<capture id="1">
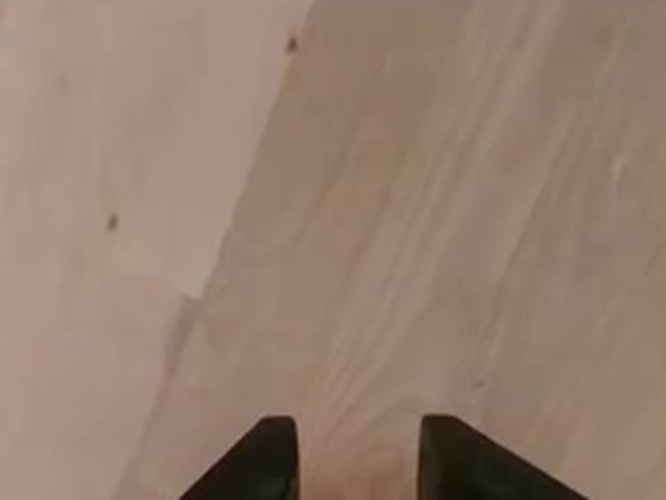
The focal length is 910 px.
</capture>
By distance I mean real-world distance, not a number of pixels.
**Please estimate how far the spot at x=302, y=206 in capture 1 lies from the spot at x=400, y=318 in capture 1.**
Approximately 0.052m

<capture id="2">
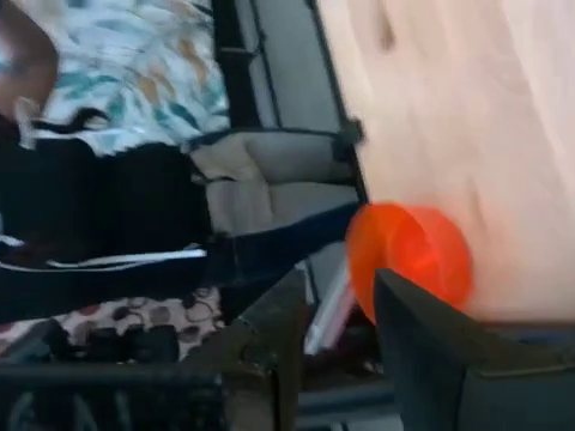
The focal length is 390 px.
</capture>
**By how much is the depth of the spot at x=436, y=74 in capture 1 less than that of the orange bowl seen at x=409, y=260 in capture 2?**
0.051m

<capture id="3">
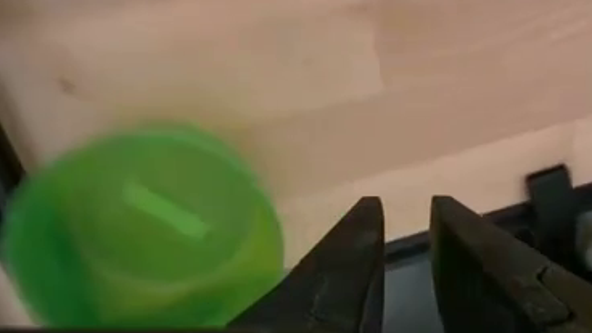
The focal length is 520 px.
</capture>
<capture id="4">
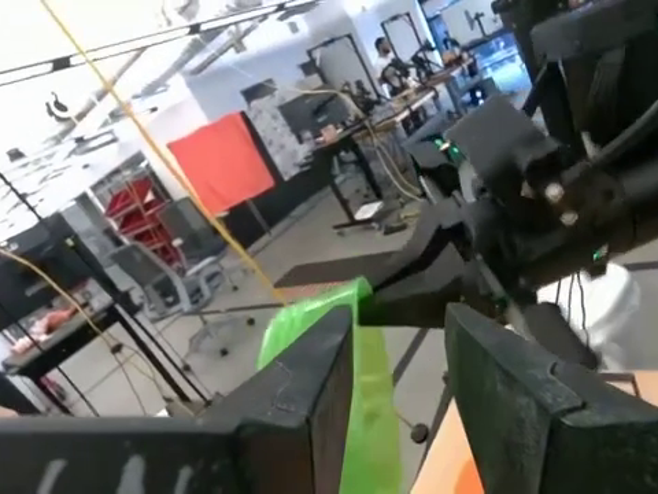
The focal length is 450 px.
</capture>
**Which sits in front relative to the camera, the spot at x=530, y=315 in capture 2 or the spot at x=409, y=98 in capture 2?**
The spot at x=530, y=315 in capture 2

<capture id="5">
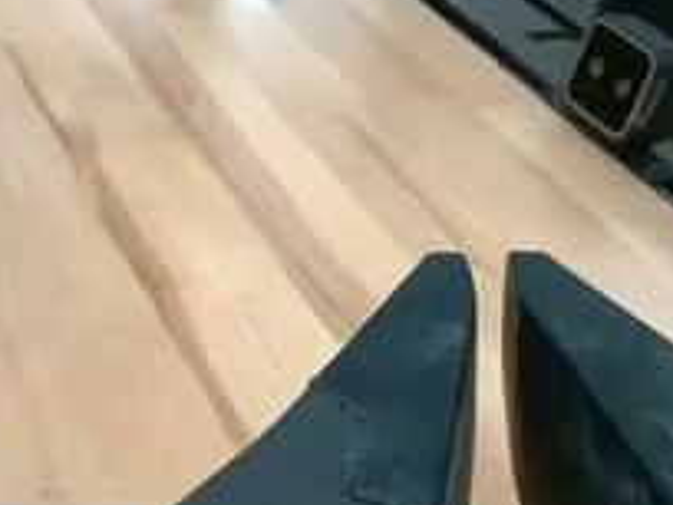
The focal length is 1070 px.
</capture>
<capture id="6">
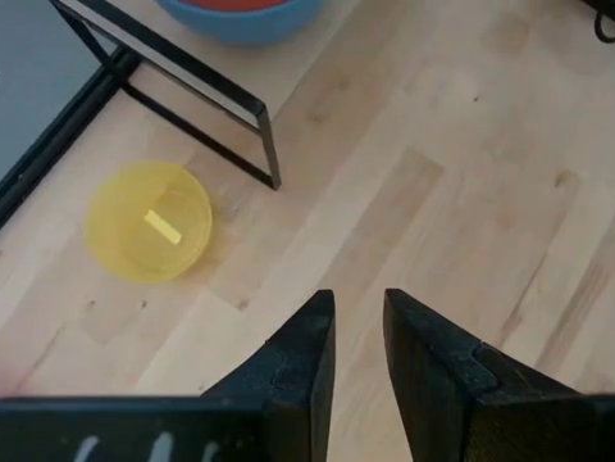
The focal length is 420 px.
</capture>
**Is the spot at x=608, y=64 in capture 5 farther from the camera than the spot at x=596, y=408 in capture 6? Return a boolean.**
True

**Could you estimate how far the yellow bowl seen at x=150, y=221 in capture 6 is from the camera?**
Approximately 0.439m

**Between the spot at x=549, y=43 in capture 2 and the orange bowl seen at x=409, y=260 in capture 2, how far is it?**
Approximately 0.196m

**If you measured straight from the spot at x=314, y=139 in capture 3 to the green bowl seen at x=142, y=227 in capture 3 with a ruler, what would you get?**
Approximately 0.099m

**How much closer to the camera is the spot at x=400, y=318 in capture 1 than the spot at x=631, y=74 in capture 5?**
0.143m

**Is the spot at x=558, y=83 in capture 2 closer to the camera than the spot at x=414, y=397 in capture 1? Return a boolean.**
True

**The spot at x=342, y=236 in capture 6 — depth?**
Approximately 0.441m

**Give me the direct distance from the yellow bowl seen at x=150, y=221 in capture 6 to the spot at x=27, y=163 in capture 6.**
Approximately 0.137m

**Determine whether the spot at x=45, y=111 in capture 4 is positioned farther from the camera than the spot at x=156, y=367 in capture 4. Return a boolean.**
True

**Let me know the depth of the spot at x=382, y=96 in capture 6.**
Approximately 0.474m

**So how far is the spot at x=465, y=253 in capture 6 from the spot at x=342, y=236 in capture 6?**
Approximately 0.134m

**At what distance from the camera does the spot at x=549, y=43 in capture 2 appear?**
Approximately 0.238m

